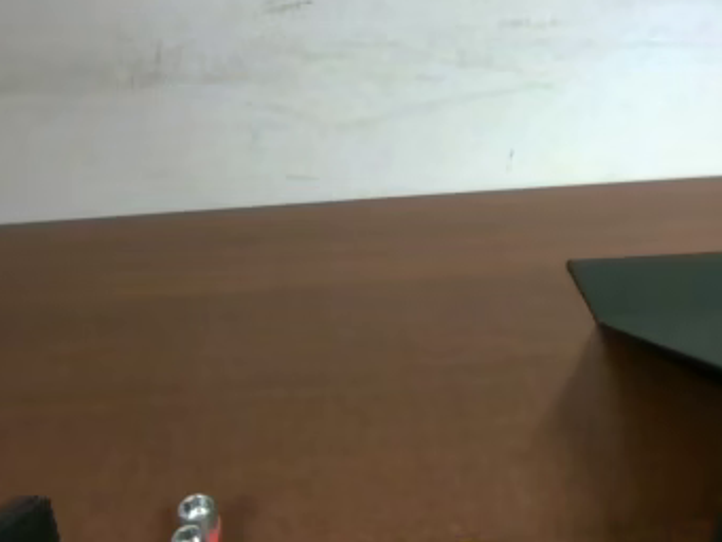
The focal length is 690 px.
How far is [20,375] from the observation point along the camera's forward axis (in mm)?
417

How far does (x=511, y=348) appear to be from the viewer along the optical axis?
410mm

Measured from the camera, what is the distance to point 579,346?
408mm

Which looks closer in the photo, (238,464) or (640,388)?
(238,464)

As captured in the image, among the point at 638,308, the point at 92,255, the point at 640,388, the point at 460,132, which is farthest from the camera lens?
the point at 460,132

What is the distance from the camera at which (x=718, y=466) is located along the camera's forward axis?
0.318 metres

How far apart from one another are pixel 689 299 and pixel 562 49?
0.237 meters

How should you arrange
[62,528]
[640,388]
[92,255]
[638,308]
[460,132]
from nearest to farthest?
[62,528]
[640,388]
[638,308]
[92,255]
[460,132]

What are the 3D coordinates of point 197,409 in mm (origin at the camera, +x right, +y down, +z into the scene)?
(-89, 76, 379)

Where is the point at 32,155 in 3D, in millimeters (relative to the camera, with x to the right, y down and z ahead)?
(-270, -95, 580)

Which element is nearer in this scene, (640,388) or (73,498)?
(73,498)

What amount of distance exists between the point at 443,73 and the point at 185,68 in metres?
0.207

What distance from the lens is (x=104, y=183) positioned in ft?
1.945

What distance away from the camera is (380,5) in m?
0.538

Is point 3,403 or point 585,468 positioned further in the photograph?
point 3,403

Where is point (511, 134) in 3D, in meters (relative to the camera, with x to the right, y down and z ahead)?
(0.130, -0.117, 0.589)

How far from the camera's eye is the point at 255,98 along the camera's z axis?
567 millimetres

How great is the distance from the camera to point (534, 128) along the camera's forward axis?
0.587 m

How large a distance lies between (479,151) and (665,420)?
311 mm

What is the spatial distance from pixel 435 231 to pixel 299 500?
283 mm

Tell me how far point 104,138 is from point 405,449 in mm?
385

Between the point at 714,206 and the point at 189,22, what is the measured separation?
0.450 metres

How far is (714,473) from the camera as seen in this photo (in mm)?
316
